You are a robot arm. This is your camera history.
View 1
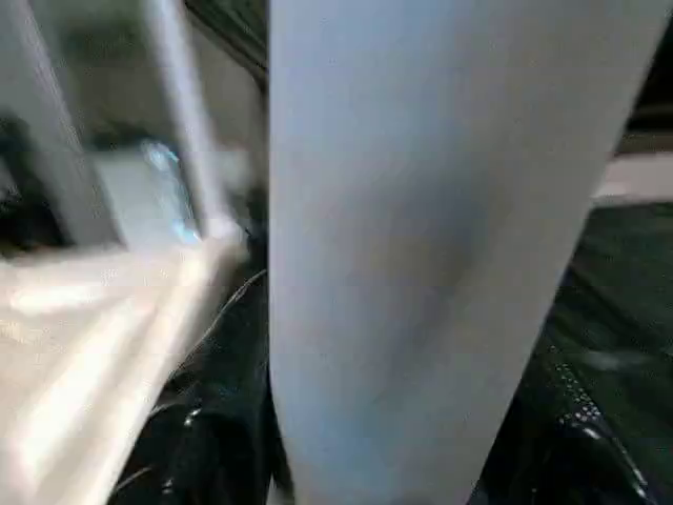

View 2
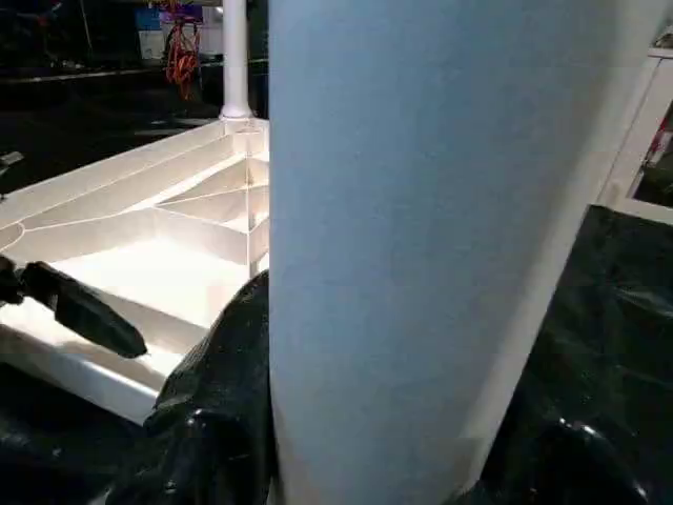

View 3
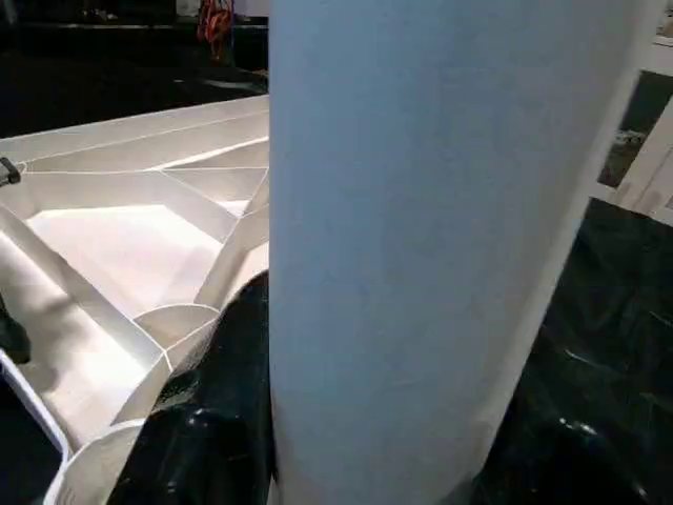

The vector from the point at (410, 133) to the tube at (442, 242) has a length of 15 millimetres.
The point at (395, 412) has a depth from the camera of 67 millimetres.
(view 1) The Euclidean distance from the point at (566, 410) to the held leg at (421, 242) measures 34 millimetres.
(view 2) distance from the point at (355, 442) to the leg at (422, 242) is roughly 38 millimetres
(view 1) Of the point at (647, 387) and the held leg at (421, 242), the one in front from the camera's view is the held leg at (421, 242).
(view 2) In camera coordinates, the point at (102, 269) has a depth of 378 millimetres.
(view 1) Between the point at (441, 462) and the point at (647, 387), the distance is 345 millimetres.
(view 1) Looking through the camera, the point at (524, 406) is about 65 millimetres away.
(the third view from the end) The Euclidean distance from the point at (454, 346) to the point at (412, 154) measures 28 millimetres.
